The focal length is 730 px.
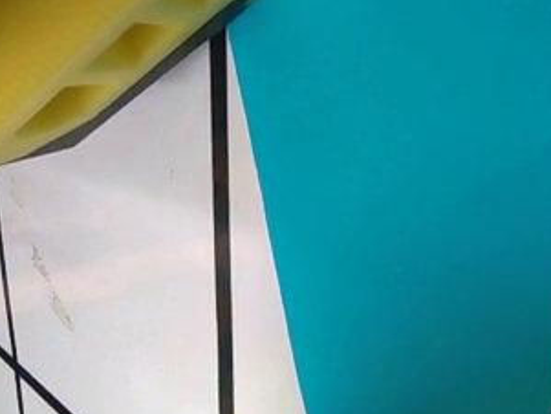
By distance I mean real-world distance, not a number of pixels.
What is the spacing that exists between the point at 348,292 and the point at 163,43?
0.113 ft

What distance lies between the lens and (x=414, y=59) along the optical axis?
0.070 meters

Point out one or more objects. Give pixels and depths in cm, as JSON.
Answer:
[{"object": "paper", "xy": [445, 187], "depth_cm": 6.9}]

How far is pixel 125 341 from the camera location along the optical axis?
0.442ft

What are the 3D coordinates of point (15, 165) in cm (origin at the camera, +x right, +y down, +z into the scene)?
(-5.9, -0.9, 16.6)

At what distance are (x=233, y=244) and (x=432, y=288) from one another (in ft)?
0.118

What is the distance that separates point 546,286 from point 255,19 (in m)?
0.046

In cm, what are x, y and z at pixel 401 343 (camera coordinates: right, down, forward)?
(1.4, 1.5, 7.7)

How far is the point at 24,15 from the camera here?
2.82 inches

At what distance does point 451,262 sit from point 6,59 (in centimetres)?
4.9

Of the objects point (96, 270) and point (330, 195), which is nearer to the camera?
point (330, 195)

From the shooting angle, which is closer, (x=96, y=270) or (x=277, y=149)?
(x=277, y=149)

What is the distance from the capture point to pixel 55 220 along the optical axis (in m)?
0.152

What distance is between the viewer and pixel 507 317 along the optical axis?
66 millimetres

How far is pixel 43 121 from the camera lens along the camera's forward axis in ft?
0.283

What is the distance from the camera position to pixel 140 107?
0.379ft

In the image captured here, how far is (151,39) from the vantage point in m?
0.080
